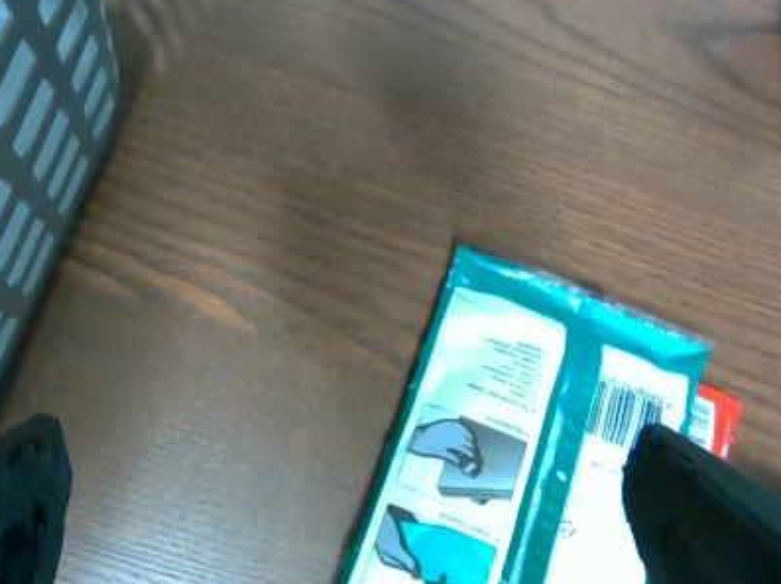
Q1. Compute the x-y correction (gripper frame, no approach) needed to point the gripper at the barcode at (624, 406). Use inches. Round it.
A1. The gripper should go 5 in right and 5 in down.

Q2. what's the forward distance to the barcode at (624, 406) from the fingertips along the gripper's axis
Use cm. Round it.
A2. Around 17 cm forward.

